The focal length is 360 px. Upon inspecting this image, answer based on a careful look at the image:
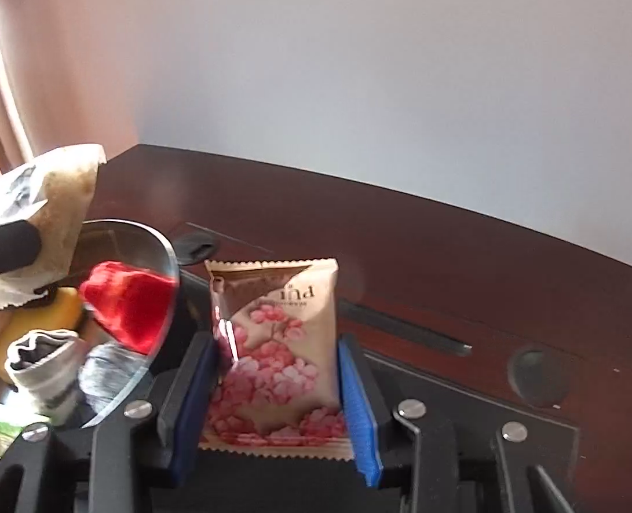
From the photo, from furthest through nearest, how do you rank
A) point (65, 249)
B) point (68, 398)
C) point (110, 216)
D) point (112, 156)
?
point (112, 156)
point (110, 216)
point (68, 398)
point (65, 249)

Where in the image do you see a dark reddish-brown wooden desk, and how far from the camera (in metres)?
(573, 280), 0.346 metres

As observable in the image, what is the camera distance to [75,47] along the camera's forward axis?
0.597m

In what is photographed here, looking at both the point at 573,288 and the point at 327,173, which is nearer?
the point at 573,288

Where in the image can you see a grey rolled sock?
[109, 373]

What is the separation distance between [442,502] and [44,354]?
28.6 centimetres

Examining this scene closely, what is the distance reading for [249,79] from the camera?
49.1 cm

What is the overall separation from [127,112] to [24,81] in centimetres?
65.9

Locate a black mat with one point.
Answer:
[428, 396]

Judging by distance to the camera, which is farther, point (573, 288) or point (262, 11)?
point (262, 11)

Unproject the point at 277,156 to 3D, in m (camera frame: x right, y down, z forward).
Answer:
(-0.062, -0.164, 0.562)

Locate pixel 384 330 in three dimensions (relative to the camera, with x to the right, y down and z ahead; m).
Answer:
(0.062, 0.066, 0.309)

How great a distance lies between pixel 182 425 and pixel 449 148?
0.447 meters

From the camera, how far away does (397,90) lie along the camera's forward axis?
1.346ft

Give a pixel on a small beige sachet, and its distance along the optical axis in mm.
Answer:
[283,350], 111 mm

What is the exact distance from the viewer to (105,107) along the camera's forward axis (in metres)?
0.680

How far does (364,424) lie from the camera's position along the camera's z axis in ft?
0.264

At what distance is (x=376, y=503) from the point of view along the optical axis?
0.630 feet

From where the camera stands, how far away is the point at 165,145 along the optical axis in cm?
66.6

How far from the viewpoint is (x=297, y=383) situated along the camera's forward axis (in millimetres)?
108

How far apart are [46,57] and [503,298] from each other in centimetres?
119.0
